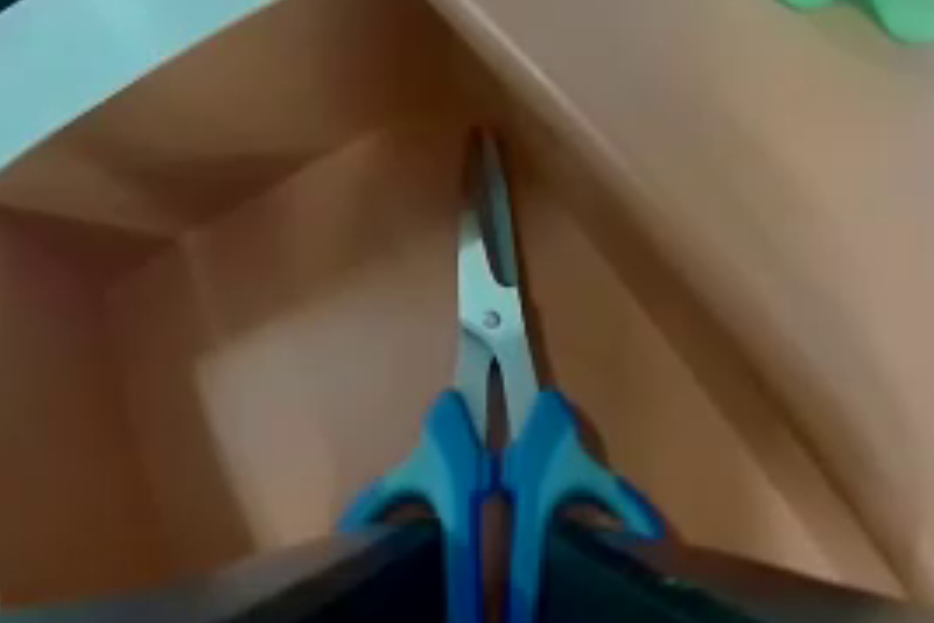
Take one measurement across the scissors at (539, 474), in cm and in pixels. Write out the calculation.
Real span ≈ 5.5 cm
Opposite edges: (420, 434), (652, 513)
Span in pixels = sqrt((652 - 420)^2 + (513 - 434)^2) = 245 px
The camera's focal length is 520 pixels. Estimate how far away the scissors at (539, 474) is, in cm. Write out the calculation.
Distance = focal length * real span / span in pixels = 520 * 5.5 / 245 = 11.7 cm
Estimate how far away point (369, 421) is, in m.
0.122
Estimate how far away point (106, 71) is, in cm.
20.4
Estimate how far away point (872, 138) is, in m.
0.076
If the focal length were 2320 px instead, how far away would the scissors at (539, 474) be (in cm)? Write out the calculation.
Distance = focal length * real span / span in pixels = 2320 * 5.5 / 245 = 52.1 cm
